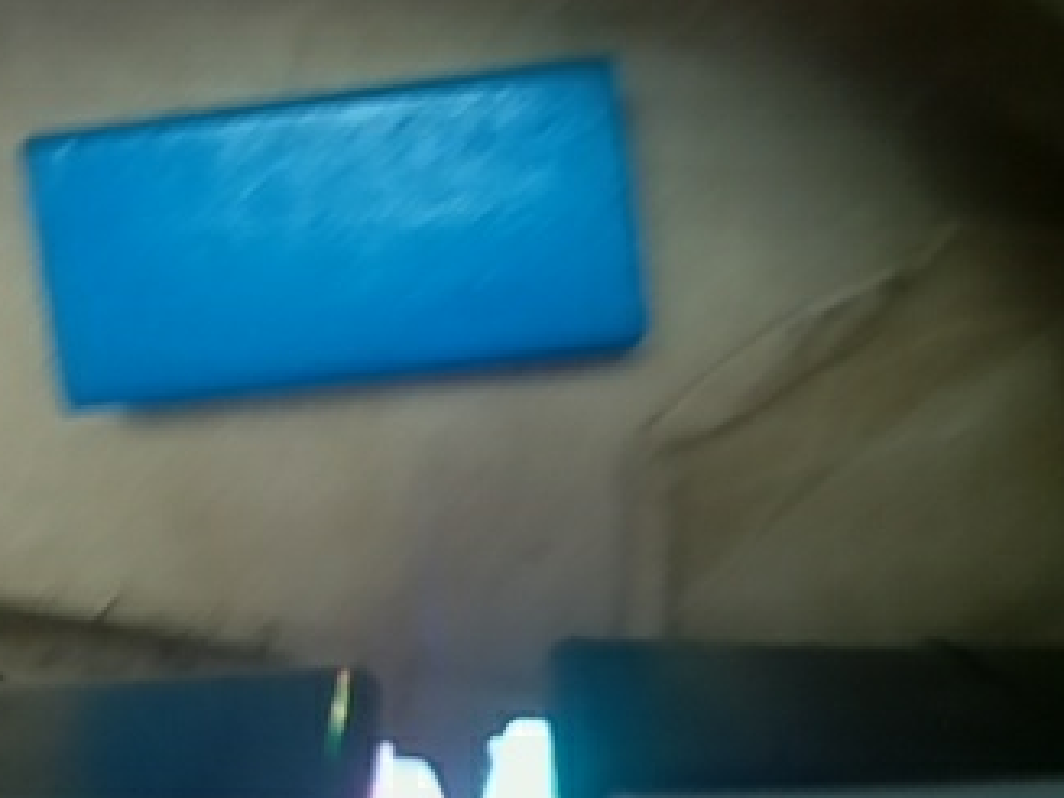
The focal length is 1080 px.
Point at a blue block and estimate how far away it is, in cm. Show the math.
Position in the image: (429, 225)
Edges: (43, 277), (632, 202)
Size in the image = √((632 - 43)² + (277 - 202)²) = 594 px
True size ≈ 6.0 cm
Distance = focal length × true size / size in the image = 1080 × 6.0 / 594 = 10.9 cm
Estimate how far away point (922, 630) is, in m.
0.122
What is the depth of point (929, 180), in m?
0.117
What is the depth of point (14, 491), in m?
0.126
